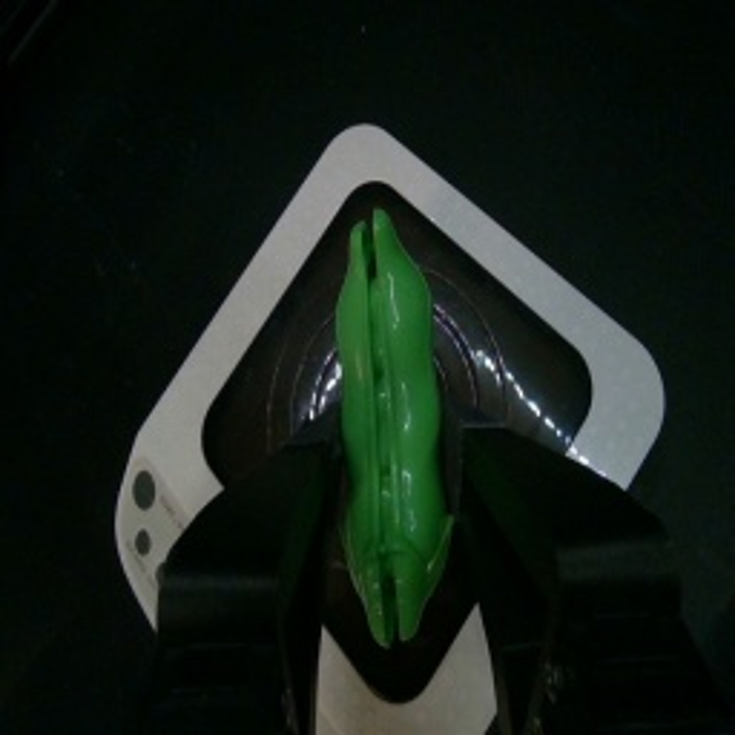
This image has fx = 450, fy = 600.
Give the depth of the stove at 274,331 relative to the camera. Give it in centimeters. Estimated at 18.0 cm.
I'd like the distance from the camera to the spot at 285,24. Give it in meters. It's 0.231 m away.
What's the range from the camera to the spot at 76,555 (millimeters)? I'd say 204 mm.
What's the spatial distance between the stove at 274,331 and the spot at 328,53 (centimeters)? Looks like 11.6 cm.
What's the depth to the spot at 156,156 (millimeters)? Close to 234 mm.
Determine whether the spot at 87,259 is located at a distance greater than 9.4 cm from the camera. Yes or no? yes
